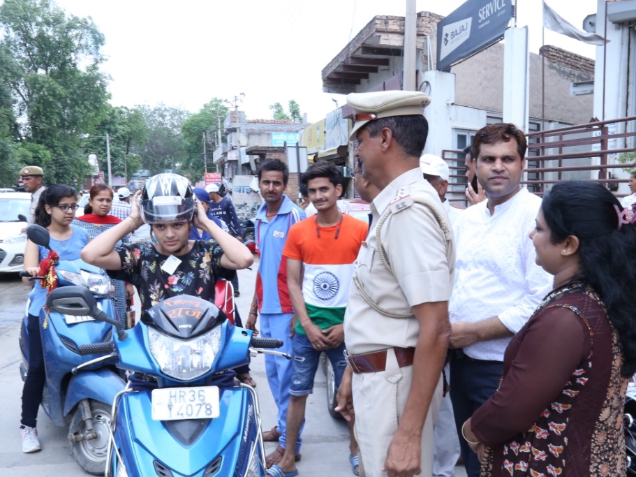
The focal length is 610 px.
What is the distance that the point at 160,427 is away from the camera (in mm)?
2308

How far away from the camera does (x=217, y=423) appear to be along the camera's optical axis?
7.73ft

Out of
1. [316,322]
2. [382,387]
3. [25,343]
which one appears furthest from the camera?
[25,343]

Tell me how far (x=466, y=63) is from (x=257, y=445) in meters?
16.2

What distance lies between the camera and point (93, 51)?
4421cm

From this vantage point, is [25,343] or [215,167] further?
[215,167]

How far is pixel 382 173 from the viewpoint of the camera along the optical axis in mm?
2168

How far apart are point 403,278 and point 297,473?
98.8 inches

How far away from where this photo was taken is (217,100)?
265 ft

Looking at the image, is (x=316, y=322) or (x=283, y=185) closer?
(x=316, y=322)

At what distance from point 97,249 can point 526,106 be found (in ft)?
29.5

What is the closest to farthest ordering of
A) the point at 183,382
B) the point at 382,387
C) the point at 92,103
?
the point at 382,387 → the point at 183,382 → the point at 92,103

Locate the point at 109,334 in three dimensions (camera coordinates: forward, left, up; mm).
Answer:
(4222, 1434, -664)

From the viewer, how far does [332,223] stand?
3.91m

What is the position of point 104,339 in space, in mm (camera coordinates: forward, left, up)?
(4147, 1442, -680)

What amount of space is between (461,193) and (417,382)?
1430cm

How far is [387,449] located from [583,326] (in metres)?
0.77

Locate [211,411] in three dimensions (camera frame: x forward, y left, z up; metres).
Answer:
(2.35, 0.41, -0.67)

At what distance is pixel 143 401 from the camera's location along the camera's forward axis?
2.41 m

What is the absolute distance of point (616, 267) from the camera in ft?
5.59

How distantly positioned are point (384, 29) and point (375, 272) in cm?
1545

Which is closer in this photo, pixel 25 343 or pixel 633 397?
pixel 633 397

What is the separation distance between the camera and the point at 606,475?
69.0 inches
